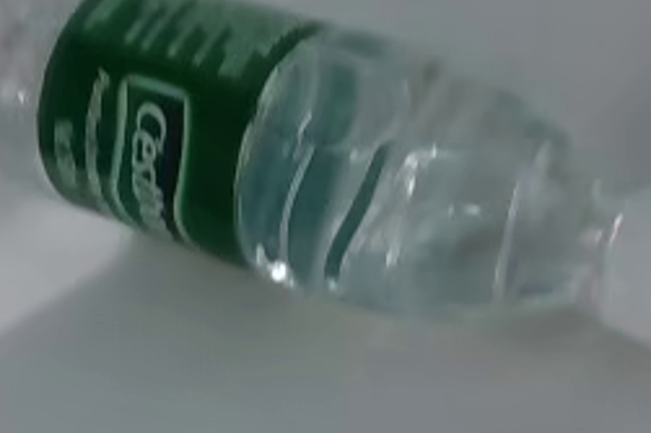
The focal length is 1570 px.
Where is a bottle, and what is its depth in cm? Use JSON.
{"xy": [294, 149], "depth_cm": 32.1}
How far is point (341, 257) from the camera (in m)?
0.324
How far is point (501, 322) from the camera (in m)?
0.354
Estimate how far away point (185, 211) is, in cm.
33.7
